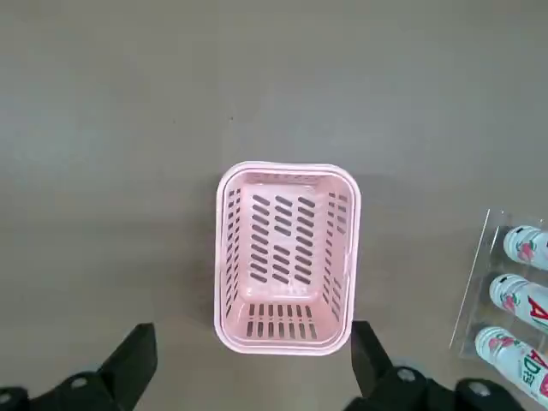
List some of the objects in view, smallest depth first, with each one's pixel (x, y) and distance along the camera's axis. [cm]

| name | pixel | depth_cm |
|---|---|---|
| white bottle | [527, 300] | 52.2 |
| white bottle | [516, 360] | 52.7 |
| white bottle | [523, 244] | 55.6 |
| pink plastic basket | [287, 235] | 61.6 |
| clear plastic tray | [478, 312] | 64.0 |

